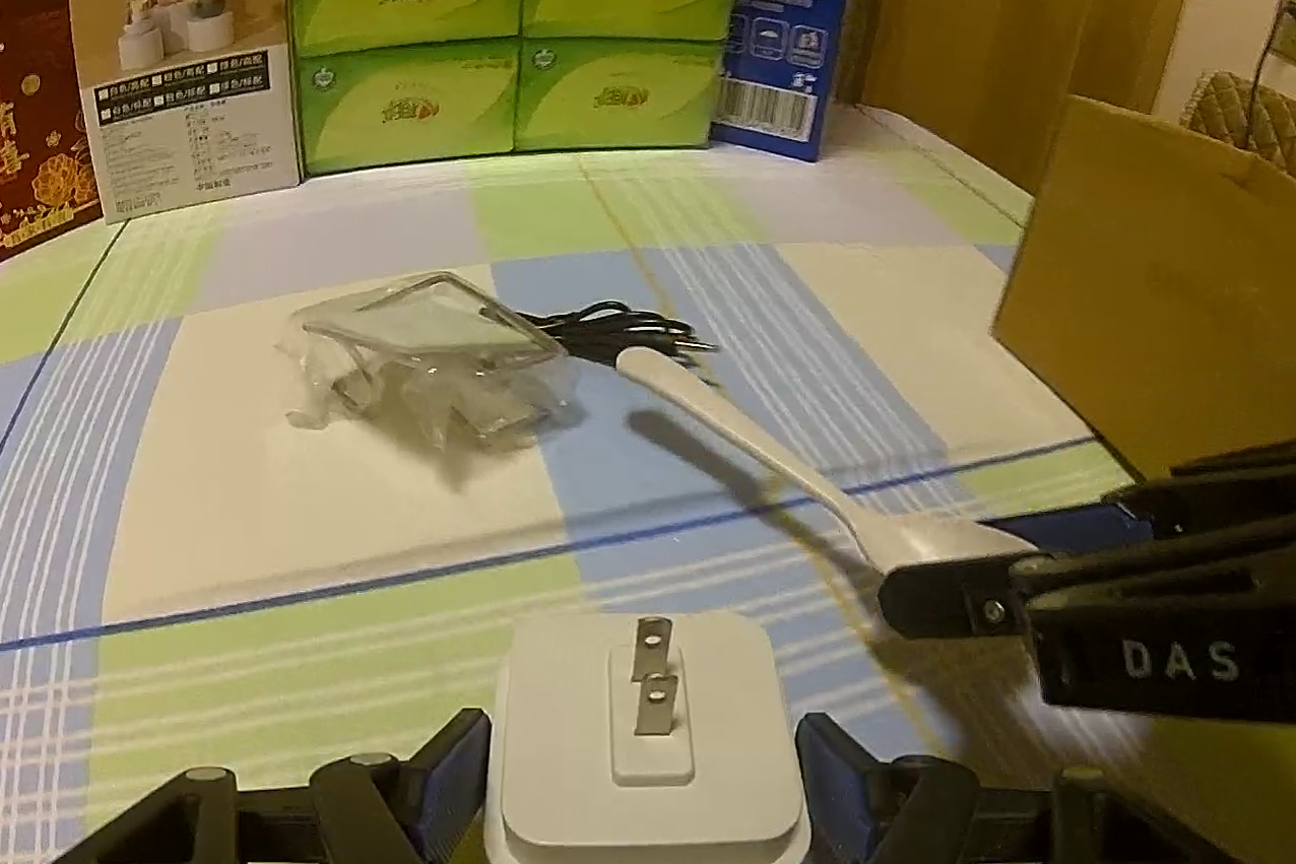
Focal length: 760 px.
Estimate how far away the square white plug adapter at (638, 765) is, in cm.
13.7
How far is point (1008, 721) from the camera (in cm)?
19.1
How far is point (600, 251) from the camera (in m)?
0.35
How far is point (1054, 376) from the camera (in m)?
0.30
